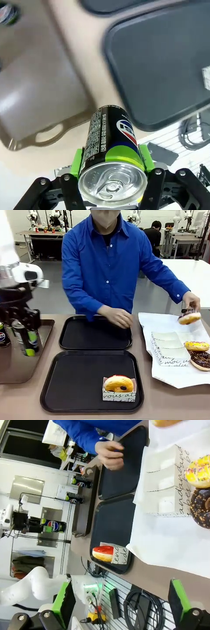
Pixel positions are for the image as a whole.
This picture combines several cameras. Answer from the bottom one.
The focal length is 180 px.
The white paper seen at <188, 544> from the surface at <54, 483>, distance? Best guess: 370.8 centimeters.
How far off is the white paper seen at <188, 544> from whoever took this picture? It's 32.9 centimeters away.
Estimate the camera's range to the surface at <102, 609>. It's roughly 91.5 centimeters from the lens.
